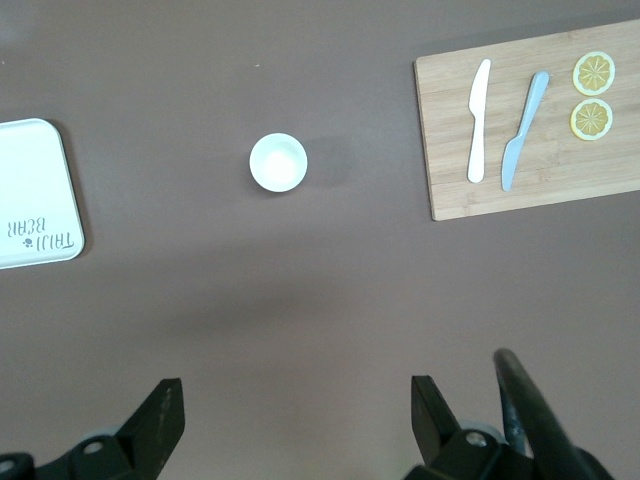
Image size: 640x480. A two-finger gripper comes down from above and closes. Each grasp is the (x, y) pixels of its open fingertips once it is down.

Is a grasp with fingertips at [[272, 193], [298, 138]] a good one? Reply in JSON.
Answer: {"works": true}

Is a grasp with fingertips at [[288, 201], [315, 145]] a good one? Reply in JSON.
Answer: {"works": false, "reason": "slips"}

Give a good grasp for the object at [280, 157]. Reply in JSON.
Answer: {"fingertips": [[273, 193], [293, 135]]}

